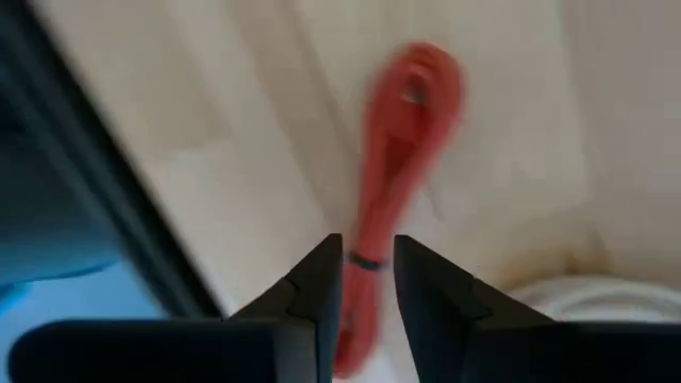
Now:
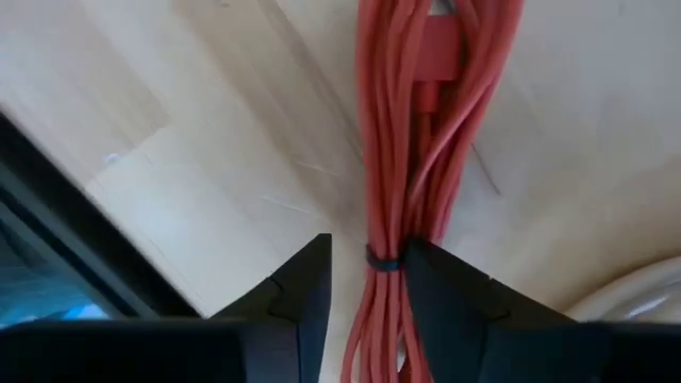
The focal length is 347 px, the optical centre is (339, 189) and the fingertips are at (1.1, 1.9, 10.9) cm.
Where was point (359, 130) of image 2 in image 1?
[360, 162]
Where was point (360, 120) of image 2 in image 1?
[362, 156]
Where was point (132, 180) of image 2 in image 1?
[186, 173]
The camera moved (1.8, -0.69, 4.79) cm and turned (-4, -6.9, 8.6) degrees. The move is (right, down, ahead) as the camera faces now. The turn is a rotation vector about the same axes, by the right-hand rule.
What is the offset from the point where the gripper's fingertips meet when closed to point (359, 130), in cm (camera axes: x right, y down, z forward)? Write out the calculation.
Match in image 1: (360, 162)
Lens distortion: small
With the camera's turn undone = (360, 162) rotated by (4, 6.9, -8.6) degrees = (396, 131)
Disparity in x = 396 - 359 = 37 px
Pixels from centre = 396 - 339 = 57 px
Depth = (focal length · move right - pixels from centre · move ahead) / disparity = (347 · 1.8 - 57 · 4.79) / 37 = (624.6 - 273.03) / 37 = 351.57 / 37 = 9.5 cm
Right of the camera = (x - centre x) · depth / focal length = (359 - 339) · 9.5 / 347 = 0.5 cm
Down from the camera = (y - centre y) · depth / focal length = (130 - 189) · 9.5 / 347 = -1.6 cm
Offset = (right, down, depth) - fingertips = (0.5, -1.6, 9.5) - (1.1, 1.9, 10.9) = (-0.6, -3.5, -1.4) cm
Would closing now pinch that exact spot? no
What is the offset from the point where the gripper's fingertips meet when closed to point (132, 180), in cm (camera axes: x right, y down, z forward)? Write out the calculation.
Match in image 1: (186, 173)
Lens distortion: small
With the camera's turn undone = (186, 173) rotated by (4, 6.9, -8.6) degrees = (231, 169)
Disparity in x = 231 - 132 = 99 px
Pixels from centre = 231 - 339 = -108 px
Depth = (focal length · move right - pixels from centre · move ahead) / disparity = (347 · 1.8 - (-108) · 4.79) / 99 = (624.6 - (-517.32)) / 99 = 1141.92 / 99 = 11.5 cm
Right of the camera = (x - centre x) · depth / focal length = (132 - 339) · 11.5 / 347 = -6.9 cm
Down from the camera = (y - centre y) · depth / focal length = (180 - 189) · 11.5 / 347 = -0.3 cm
Offset = (right, down, depth) - fingertips = (-6.9, -0.3, 11.5) - (1.1, 1.9, 10.9) = (-8.0, -2.2, 0.6) cm
Would closing now pinch that exact spot? no
